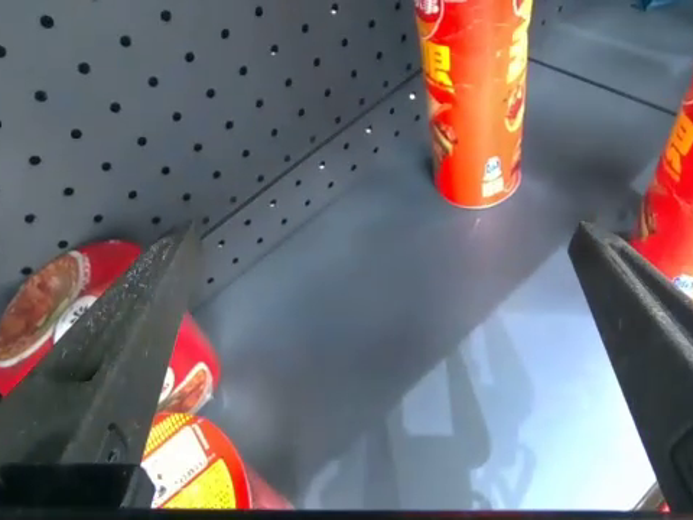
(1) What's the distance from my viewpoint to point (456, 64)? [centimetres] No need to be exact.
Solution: About 27 cm.
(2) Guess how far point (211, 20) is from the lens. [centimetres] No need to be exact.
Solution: About 26 cm.
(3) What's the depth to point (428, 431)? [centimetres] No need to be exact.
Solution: About 28 cm.
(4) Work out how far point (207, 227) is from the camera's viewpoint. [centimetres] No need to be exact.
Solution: About 33 cm.
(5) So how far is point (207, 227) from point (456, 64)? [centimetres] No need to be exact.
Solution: About 19 cm.
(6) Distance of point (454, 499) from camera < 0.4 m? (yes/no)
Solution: Yes.
